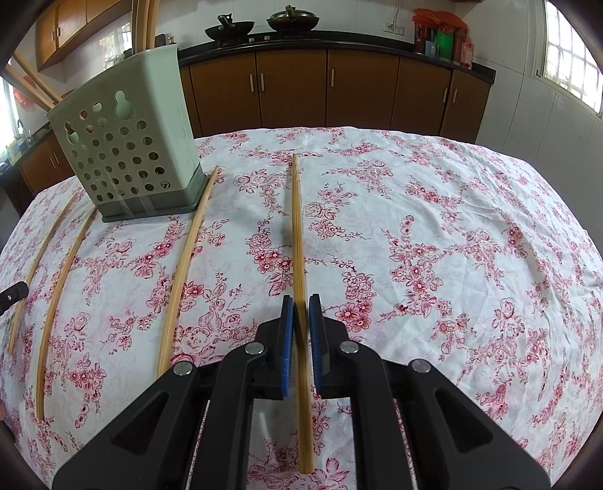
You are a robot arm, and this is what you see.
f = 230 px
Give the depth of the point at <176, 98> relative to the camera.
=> It's about 5 in away.
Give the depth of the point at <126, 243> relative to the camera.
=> It's about 7 in away.
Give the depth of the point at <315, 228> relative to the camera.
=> It's about 7 in away.
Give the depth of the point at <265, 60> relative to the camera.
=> It's about 37 in away.
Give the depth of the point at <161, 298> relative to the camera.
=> It's about 5 in away.
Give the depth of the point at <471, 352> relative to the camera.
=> It's about 4 in away.
